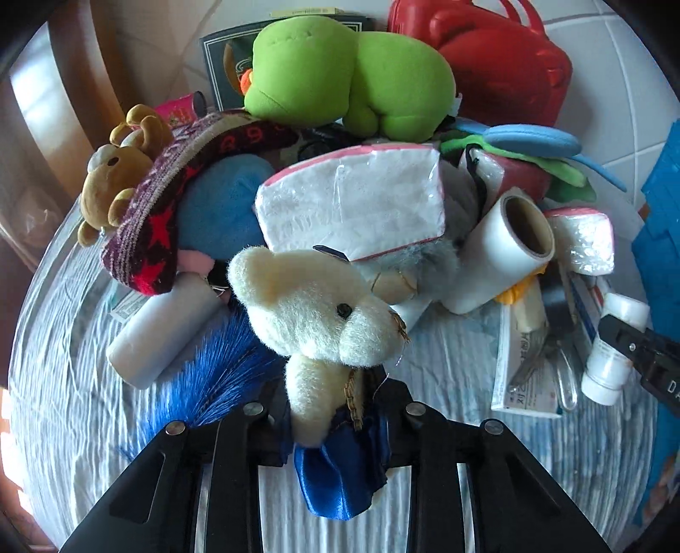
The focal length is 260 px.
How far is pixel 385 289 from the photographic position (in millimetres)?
133

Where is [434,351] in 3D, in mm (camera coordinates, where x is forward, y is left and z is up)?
(188, -76, -47)

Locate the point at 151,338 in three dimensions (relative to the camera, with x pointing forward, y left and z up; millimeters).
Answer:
(157, 136, -35)

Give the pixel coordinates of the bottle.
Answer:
[609,352]

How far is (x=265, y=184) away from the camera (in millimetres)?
119

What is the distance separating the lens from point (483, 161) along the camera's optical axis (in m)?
0.174

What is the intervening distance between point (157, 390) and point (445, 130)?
1.230 feet

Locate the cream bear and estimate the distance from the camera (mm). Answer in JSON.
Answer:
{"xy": [323, 306], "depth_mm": 79}

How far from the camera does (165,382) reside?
17.5 cm

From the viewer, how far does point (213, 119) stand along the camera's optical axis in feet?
0.547

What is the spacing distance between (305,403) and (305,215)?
3.37 inches

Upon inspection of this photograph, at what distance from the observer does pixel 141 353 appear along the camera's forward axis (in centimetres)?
15.3

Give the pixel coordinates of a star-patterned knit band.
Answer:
(170, 204)

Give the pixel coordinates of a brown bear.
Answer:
(114, 170)

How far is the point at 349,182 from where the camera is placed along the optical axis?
11.3 centimetres

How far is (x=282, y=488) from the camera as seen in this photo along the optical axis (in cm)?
14.2

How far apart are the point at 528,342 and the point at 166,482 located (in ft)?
0.765

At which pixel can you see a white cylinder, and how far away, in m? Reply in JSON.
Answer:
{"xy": [165, 331], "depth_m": 0.162}

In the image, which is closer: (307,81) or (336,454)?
(336,454)

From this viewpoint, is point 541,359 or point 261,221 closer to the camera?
point 261,221

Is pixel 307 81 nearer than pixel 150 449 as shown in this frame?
No

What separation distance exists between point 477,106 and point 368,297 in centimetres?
37.0
